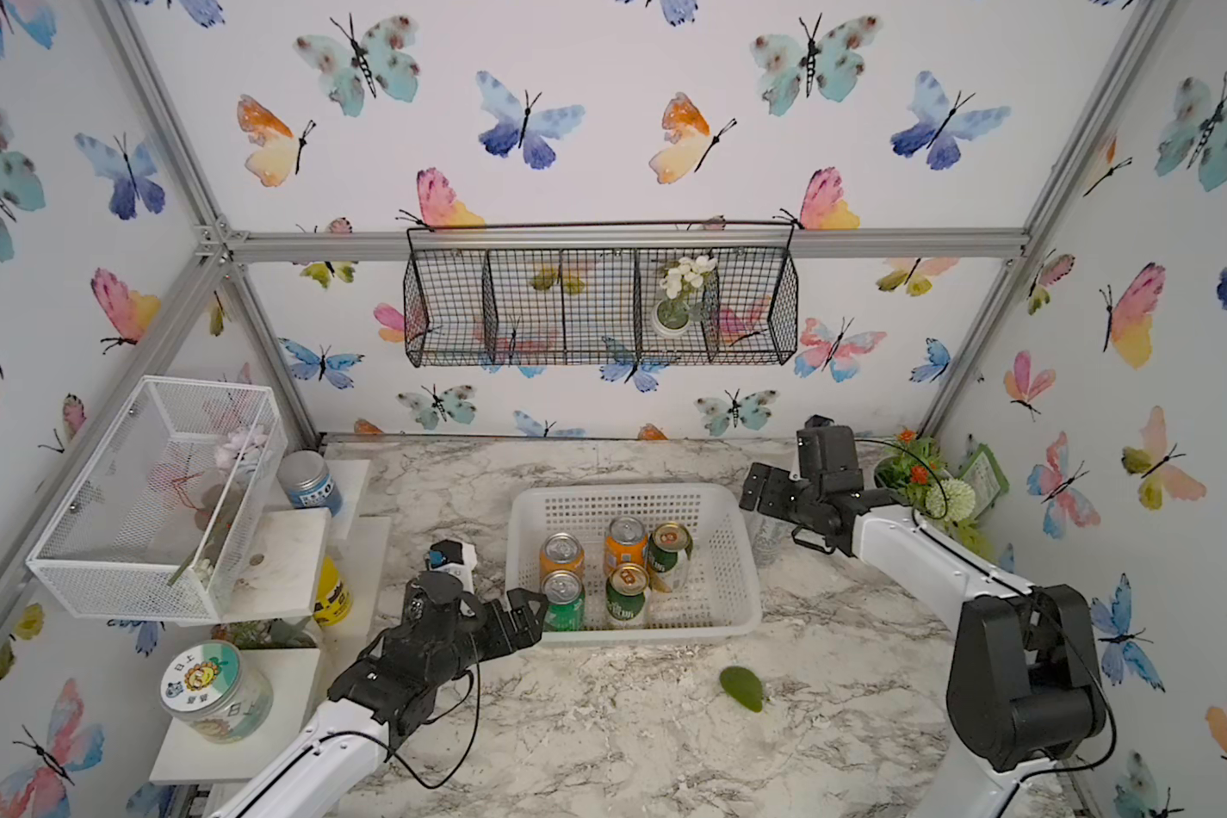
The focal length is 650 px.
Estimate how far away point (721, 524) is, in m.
1.018
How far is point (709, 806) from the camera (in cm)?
82.4
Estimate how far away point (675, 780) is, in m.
0.843
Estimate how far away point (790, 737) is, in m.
0.880
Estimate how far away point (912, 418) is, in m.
1.232
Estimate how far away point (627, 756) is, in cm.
86.5
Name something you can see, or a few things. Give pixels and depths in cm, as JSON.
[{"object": "green gold beer can", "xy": [627, 583], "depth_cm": 89.3}, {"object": "green soda can", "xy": [563, 604], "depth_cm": 88.0}, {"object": "green leaf", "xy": [740, 684], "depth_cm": 91.9}, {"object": "green picture frame", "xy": [988, 481], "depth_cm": 109.1}]
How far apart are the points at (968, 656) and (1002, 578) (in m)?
0.078
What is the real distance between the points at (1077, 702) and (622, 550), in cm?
56.2
